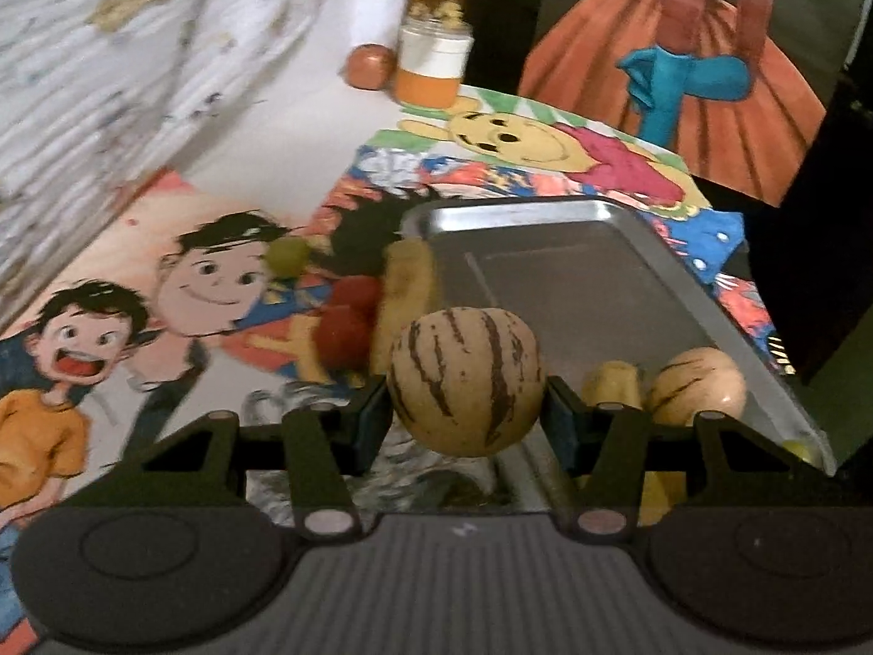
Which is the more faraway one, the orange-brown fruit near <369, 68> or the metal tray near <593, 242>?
It's the orange-brown fruit.

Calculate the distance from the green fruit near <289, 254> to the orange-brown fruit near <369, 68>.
That's roughly 0.369 metres.

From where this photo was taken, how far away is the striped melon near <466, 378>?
Approximately 0.126 metres.

